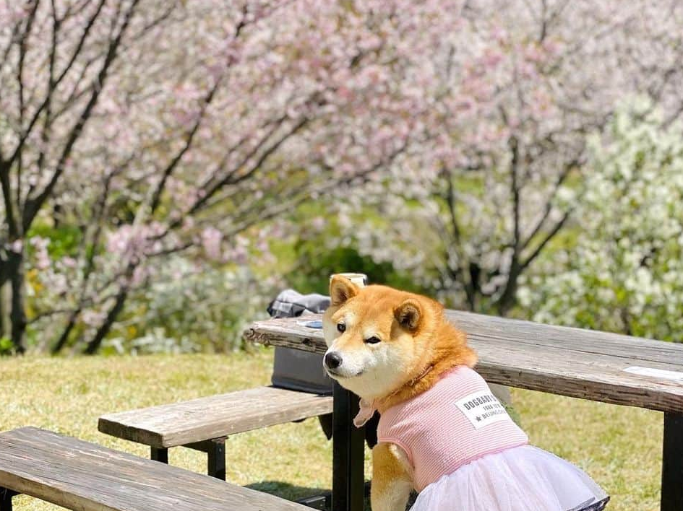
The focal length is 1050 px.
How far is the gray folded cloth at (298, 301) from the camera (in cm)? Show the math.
Endpoints: (269, 303), (329, 303)
Physical span ≈ 23.8 cm
Apparent span = 329 − 269 = 60 px
Distance from the camera = focal length × physical span ÷ apparent span = 1050 × 23.8 ÷ 60 = 416.5 cm
